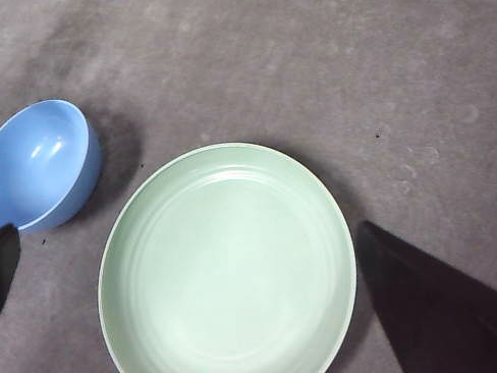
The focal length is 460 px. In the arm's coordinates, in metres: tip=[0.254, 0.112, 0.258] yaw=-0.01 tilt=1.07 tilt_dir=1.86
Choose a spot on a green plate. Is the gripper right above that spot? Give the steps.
Green plate: pixel (227, 270)
Going straight down, the gripper lands at: (357, 366)
Offset right in the image ≈ -0.081 m
Offset up in the image ≈ 0.069 m
Image right, in the arm's axes = (cos(yaw), sin(yaw)) = (cos(-0.01), sin(-0.01)) = (1.000, -0.010)
Image up, in the arm's axes = (-sin(yaw), cos(yaw)) = (0.010, 1.000)
Move = offset right × image right + offset up × image up = -0.081 × (1.000, -0.010) + 0.069 × (0.010, 1.000) = (-0.080, 0.070) m
Target = tip + move = (0.254, 0.112) + (-0.080, 0.070) = (0.174, 0.182) m
Distance to move = √((-0.080)² + 0.070²) = 0.106 m
Lined up (within 0.02 m)? 0.106 ≥ 0.02, so no
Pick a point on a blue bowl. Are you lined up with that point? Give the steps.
Blue bowl: pixel (38, 169)
Going straight down, the gripper lands at: (357, 366)
Offset right in the image ≈ -0.286 m
Offset up in the image ≈ 0.201 m
Image right, in the arm's axes = (cos(yaw), sin(yaw)) = (cos(-0.01), sin(-0.01)) = (1.000, -0.010)
Image up, in the arm's axes = (-sin(yaw), cos(yaw)) = (0.010, 1.000)
Move = offset right × image right + offset up × image up = -0.286 × (1.000, -0.010) + 0.201 × (0.010, 1.000) = (-0.284, 0.204) m
Target = tip + move = (0.254, 0.112) + (-0.284, 0.204) = (-0.030, 0.316) m
Distance to move = √((-0.284)² + 0.204²) = 0.350 m
Lined up (within 0.02 m)? 0.350 ≥ 0.02, so no
